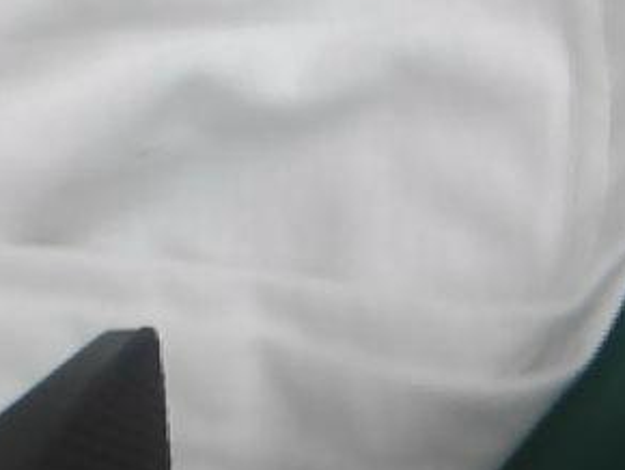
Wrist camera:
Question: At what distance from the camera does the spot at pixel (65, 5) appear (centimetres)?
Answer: approx. 19.8 cm

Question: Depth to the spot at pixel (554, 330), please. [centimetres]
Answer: approx. 17.4 cm

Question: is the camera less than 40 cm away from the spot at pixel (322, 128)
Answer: yes

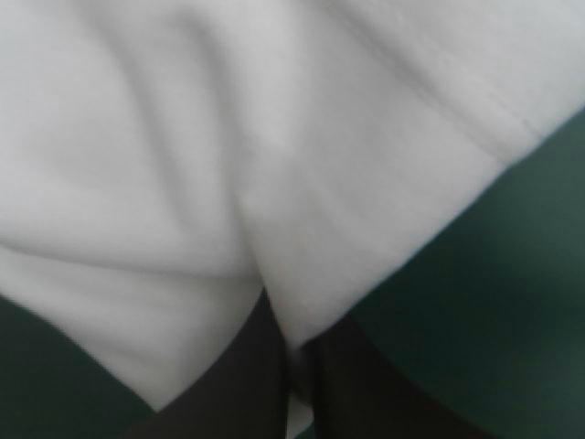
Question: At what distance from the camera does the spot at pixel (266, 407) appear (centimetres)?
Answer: approx. 6.9 cm

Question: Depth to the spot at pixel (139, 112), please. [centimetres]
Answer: approx. 13.5 cm

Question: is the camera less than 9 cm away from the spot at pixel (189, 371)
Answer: no

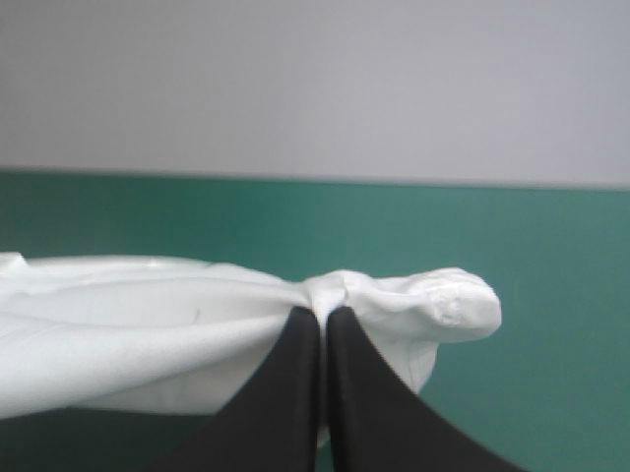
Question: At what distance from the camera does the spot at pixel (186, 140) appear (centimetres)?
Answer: approx. 57.1 cm

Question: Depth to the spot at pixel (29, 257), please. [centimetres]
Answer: approx. 49.2 cm

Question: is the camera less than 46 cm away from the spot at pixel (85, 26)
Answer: no

